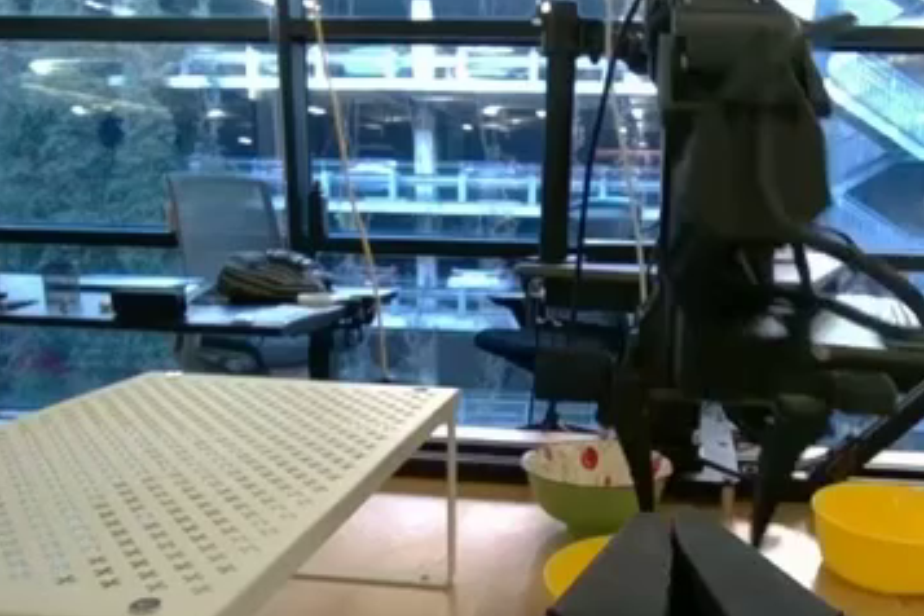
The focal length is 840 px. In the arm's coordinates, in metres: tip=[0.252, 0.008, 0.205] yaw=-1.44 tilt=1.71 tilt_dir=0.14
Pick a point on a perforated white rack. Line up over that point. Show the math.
Perforated white rack: at (89, 508)
Spot straight below the gripper: below the image
Gap right in the image ≈ -0.205 m
Gap up in the image ≈ 0.213 m
Image right, in the arm's axes = (cos(yaw), sin(yaw)) = (cos(-1.44), sin(-1.44)) = (0.130, -0.991)
Image up, in the arm's axes = (-sin(yaw), cos(yaw)) = (0.991, 0.130)
Move = gap right · image right + gap up · image up = -0.205 · (0.130, -0.991) + 0.213 · (0.991, 0.130) = (0.184, 0.231) m
Goal = tip + move = (0.252, 0.008) + (0.184, 0.231) = (0.436, 0.239) m
Length of the move = √(0.184² + 0.231²) = 0.295 m
Already lined up (within 0.02 m)? 0.295 ≥ 0.02, so no
